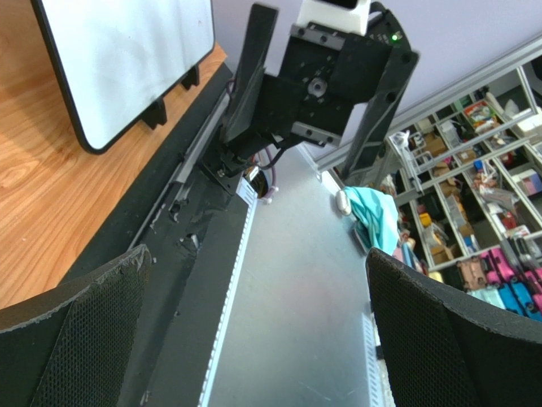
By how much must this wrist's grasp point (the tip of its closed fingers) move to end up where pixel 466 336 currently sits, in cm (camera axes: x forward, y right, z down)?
(-7.1, 4.7, 0.8)

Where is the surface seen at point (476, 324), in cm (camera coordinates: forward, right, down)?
(7.6, 4.2, 2.5)

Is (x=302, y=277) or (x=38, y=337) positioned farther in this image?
(x=302, y=277)

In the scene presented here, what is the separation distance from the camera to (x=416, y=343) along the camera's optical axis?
102 millimetres

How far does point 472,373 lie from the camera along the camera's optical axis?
0.076 m

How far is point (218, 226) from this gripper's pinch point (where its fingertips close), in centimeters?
31.7

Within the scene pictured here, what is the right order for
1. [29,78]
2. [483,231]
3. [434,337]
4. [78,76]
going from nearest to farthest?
[434,337]
[78,76]
[29,78]
[483,231]

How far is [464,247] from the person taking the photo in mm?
3846

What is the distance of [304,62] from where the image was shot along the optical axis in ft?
1.060

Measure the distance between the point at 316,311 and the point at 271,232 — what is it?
146mm

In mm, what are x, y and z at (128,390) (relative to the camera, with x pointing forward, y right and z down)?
(271, -108, 142)

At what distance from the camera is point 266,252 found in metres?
0.531

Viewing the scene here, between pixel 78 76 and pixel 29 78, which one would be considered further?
pixel 29 78

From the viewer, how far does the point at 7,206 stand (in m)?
0.259

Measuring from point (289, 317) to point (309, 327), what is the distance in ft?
0.172

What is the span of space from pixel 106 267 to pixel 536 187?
4651mm

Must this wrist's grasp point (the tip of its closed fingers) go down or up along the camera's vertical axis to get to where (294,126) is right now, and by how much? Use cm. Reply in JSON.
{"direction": "up", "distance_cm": 9.1}

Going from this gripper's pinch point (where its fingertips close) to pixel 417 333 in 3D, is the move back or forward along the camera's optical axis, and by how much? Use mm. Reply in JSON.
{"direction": "back", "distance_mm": 48}

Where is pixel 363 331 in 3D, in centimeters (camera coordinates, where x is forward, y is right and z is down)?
(70.9, 17.7, 24.7)

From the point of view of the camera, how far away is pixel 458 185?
4317mm

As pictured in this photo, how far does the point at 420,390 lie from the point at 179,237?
1.065ft

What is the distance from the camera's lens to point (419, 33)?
2.289 feet

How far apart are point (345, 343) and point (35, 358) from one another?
0.610 meters

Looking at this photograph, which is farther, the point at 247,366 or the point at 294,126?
the point at 247,366

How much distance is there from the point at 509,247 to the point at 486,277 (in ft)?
1.269

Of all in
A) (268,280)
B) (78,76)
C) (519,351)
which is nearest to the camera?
(519,351)

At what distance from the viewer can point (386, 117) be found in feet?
0.984
